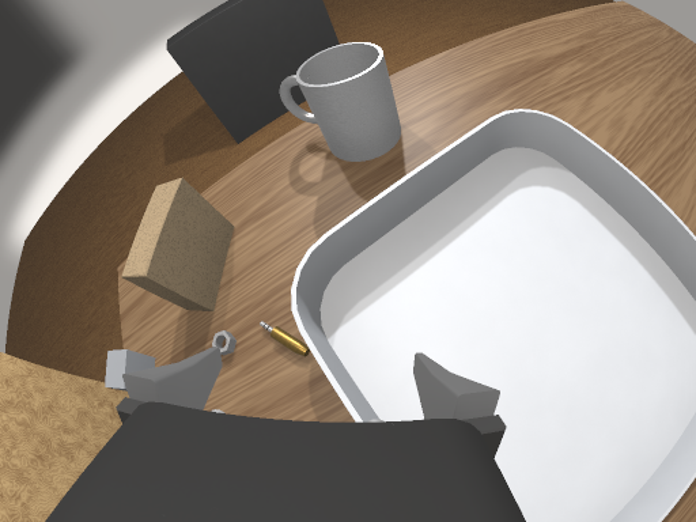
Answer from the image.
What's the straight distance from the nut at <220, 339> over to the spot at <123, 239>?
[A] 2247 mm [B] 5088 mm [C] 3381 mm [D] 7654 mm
A

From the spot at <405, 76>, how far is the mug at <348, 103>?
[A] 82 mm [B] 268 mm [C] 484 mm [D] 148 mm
D

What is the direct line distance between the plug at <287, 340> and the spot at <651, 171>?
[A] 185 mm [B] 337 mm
B

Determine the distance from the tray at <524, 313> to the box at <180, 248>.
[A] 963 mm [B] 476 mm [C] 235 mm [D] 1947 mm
C

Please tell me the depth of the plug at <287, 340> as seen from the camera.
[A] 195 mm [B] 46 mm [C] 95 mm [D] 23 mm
A

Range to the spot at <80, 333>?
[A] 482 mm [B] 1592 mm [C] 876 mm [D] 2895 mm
B

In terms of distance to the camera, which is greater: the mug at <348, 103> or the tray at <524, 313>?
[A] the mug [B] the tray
A

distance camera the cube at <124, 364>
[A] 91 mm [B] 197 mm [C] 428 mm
B

